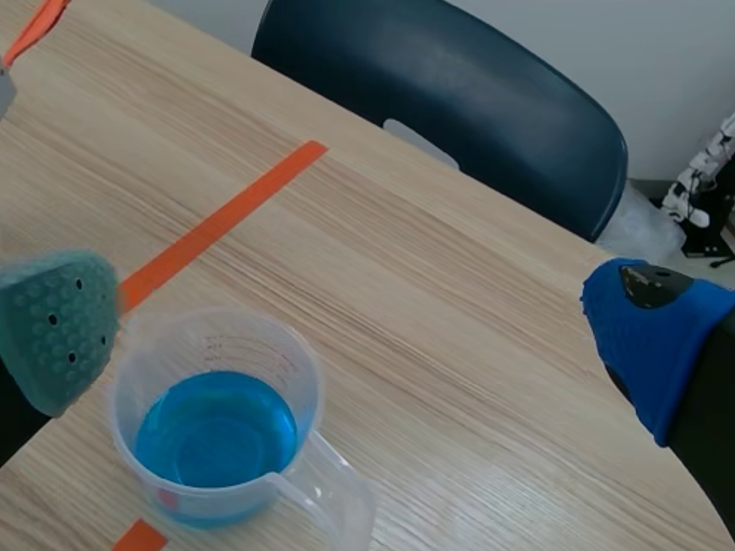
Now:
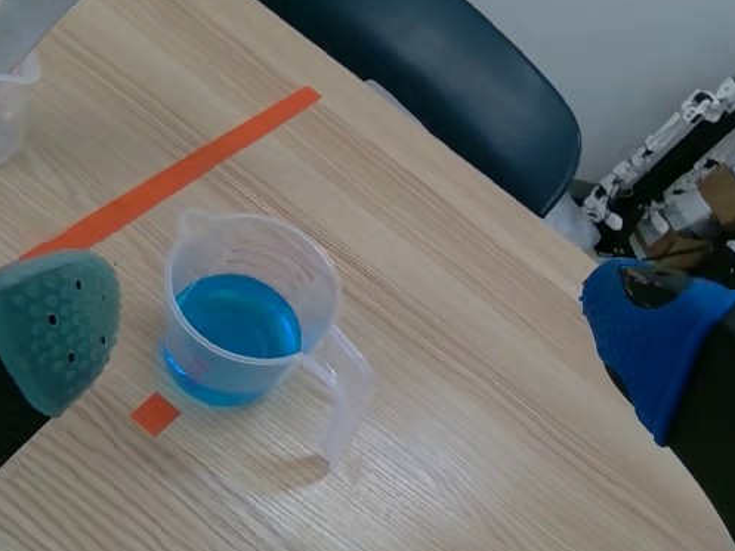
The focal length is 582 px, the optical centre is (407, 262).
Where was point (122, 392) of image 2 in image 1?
[101, 524]
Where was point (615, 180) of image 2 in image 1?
[694, 174]
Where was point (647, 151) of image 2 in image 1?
[724, 137]
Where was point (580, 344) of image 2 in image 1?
hidden
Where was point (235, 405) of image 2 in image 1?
[231, 523]
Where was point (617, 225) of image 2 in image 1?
[703, 221]
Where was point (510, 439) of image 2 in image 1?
[575, 524]
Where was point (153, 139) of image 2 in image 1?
[142, 226]
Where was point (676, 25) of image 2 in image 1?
out of view
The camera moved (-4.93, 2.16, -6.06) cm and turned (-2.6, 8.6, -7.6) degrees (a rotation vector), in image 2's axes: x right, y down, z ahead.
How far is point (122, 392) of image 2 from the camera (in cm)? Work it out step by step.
In image 1: (101, 524)
Lens distortion: small
Without the rotation = (101, 524) rotated by (2.6, -8.6, 7.6) degrees = (-48, 466)
Disparity in x = -48 - 122 = -170 px
Pixels from centre = -48 - 407 = -455 px
Depth = (focal length * move right - pixels from centre * move ahead) / disparity = (582 * (-4.93) - (-455) * (-6.06)) / (-170) = (-2869.26 - 2757.3) / (-170) = -5626.56 / (-170) = 33.1 cm
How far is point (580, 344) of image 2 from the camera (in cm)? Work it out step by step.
In image 1: hidden, so can't triangulate
Depth by eye: about 52.5 cm
